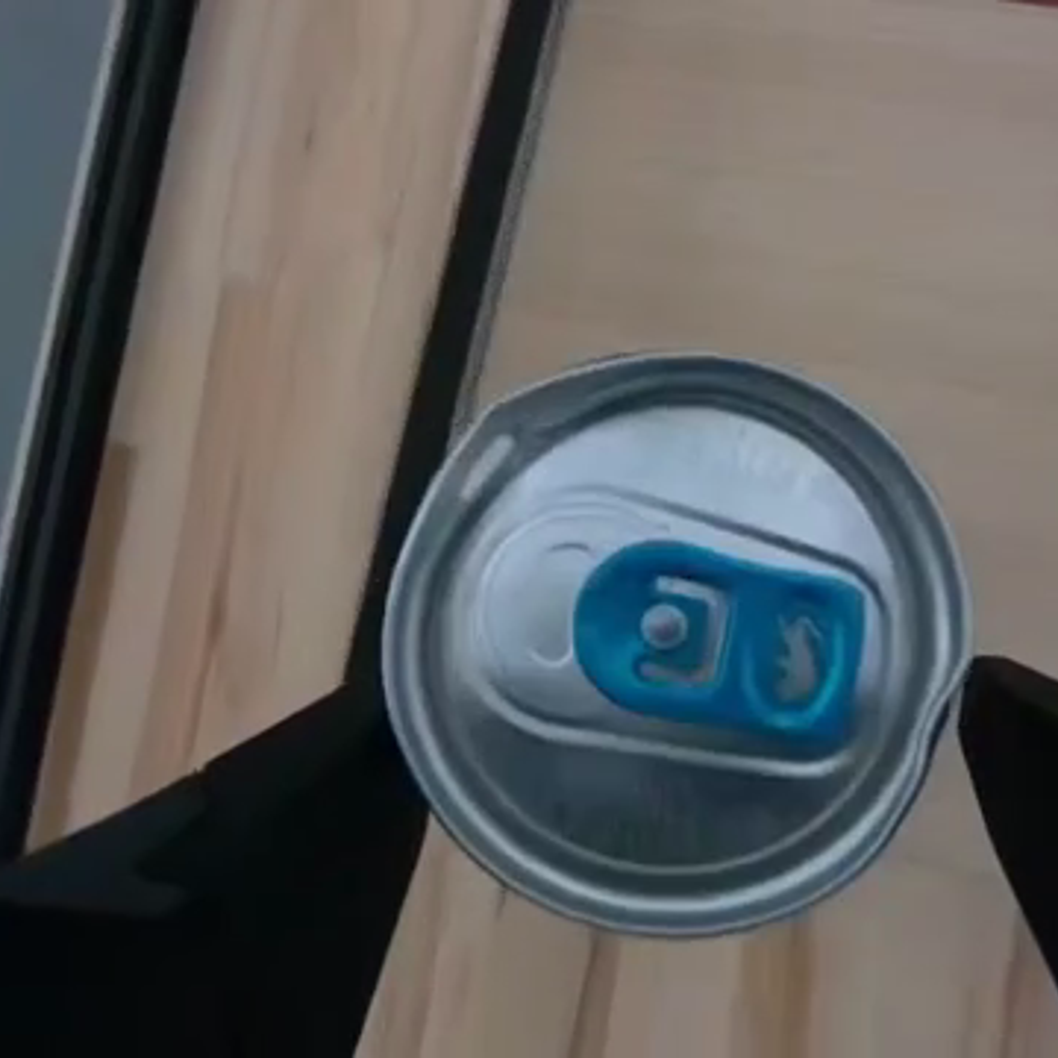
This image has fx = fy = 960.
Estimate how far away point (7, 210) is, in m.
0.391
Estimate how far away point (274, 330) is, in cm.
37.6
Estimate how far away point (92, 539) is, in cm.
37.4
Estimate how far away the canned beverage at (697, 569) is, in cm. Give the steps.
Real span ≈ 5.5 cm
Edge pixels: (567, 915), (773, 370)
Span in pixels = √((773 - 567)² + (915 - 370)²) = 583 px
Distance from the camera = focal length × real span / span in pixels = 960 × 5.5 / 583 = 9.1 cm
